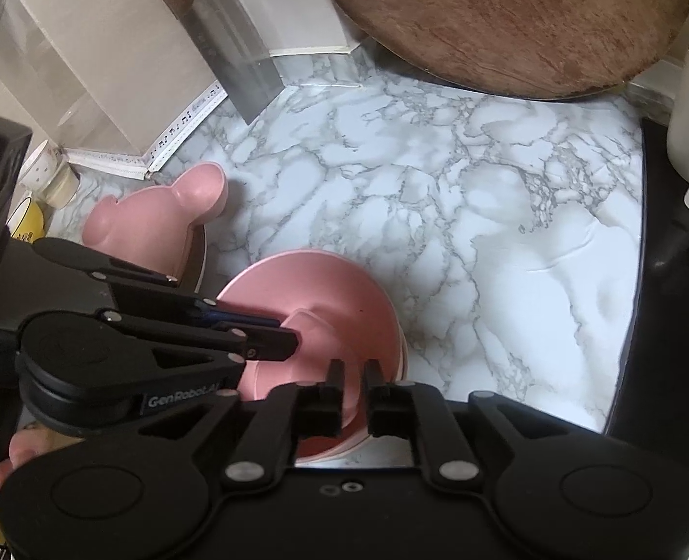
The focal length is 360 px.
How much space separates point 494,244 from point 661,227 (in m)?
0.164

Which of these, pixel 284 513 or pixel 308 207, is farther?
pixel 308 207

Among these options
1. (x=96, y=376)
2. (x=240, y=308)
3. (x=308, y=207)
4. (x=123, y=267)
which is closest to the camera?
(x=96, y=376)

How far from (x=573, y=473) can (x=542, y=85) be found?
1.312ft

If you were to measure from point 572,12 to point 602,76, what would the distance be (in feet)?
0.258

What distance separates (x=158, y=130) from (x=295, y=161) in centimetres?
17.9

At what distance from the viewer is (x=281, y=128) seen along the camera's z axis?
430 mm

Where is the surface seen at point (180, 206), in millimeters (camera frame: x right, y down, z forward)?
(-165, -74, 334)

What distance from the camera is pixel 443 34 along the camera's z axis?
0.311 metres

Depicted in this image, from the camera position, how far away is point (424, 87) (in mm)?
395

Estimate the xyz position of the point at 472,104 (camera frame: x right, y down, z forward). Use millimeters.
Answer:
(144, -199, 359)

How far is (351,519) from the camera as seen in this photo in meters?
0.047

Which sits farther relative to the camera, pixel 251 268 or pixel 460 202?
pixel 460 202

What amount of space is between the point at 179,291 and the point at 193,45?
0.367m

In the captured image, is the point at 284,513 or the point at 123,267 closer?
the point at 284,513

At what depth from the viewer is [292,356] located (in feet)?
0.661

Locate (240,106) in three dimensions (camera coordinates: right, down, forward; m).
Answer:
(-0.142, -0.234, 0.437)

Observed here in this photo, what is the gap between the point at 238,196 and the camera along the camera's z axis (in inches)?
15.24

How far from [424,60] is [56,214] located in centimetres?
73.9

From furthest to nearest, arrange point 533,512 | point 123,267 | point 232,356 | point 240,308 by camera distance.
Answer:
point 240,308, point 123,267, point 232,356, point 533,512

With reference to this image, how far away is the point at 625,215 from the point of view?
24.5cm

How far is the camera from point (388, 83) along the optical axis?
41.9cm

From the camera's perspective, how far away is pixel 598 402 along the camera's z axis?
191 mm
